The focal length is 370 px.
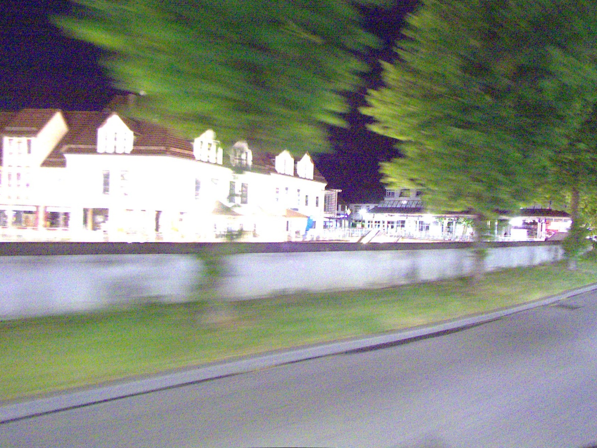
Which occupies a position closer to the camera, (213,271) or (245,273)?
(213,271)

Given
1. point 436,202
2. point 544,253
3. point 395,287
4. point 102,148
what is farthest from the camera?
point 102,148

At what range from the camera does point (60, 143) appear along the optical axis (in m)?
34.9

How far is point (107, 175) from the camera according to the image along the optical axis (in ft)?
114

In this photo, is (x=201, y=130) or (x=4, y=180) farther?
(x=4, y=180)

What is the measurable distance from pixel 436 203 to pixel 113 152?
2932 cm

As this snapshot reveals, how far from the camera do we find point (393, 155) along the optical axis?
9.41 meters

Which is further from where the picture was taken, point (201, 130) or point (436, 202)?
point (436, 202)

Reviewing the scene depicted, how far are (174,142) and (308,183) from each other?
67.0 ft

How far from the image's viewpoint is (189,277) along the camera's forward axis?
6.51 m

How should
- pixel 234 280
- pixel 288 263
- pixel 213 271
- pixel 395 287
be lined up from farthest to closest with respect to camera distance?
pixel 395 287 → pixel 288 263 → pixel 234 280 → pixel 213 271

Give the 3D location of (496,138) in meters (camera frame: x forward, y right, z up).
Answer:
(7.24, 3.85, 1.60)

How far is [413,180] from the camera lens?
1022cm

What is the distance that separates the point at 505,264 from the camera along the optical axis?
44.6 feet

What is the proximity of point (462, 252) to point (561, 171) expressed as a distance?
5.79 m

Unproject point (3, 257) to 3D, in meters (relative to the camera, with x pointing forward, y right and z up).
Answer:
(5.07, -4.13, -0.44)

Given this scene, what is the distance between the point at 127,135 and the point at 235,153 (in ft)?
97.5

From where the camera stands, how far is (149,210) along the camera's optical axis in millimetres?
30673

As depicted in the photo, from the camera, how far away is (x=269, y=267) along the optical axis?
746 centimetres

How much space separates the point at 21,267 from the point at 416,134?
24.1 feet

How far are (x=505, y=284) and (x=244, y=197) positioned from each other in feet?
24.2

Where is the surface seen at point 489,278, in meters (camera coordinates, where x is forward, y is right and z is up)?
(10.28, 5.31, -1.45)

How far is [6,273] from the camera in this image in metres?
5.05
